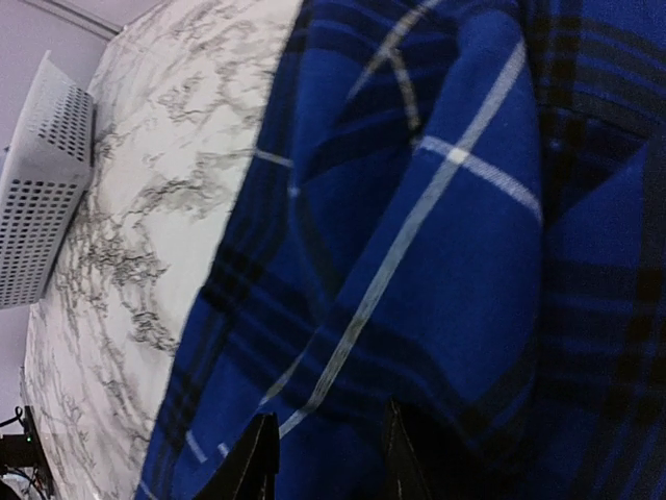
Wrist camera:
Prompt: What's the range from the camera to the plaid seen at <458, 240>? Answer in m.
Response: 0.079

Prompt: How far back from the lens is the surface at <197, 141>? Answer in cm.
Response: 21.1

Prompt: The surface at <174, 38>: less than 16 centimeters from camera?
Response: no

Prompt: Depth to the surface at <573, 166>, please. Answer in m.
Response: 0.074

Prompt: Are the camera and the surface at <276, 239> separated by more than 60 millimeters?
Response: yes

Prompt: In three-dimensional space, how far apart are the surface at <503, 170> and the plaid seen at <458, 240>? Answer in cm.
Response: 2.0

